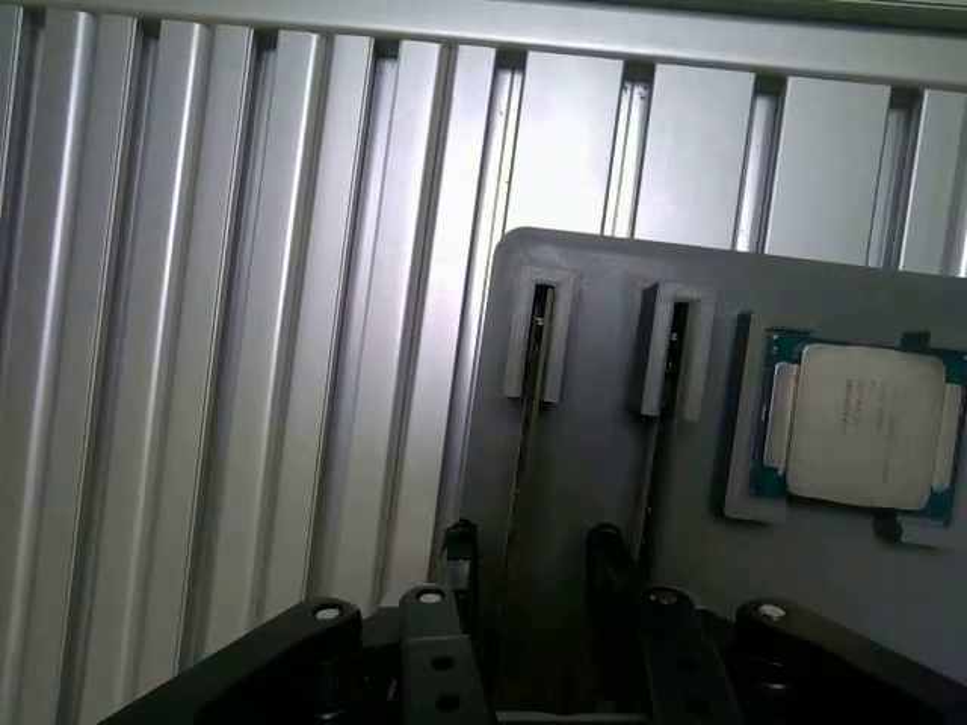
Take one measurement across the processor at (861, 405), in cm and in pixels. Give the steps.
Actual span ≈ 4.2 cm
Edges: (850, 505), (868, 346)
Span in pixels = √((868 − 850)² + (505 − 346)²) = 160 px
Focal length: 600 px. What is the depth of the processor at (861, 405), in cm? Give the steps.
Depth = focal length × actual span ÷ span in pixels = 600 × 4.2 ÷ 160 = 15.8 cm
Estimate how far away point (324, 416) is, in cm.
19.0
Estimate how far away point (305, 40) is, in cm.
18.9
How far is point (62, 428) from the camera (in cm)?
19.6
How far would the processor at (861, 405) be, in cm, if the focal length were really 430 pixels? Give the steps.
Depth = focal length × actual span ÷ span in pixels = 430 × 4.2 ÷ 160 = 11.3 cm
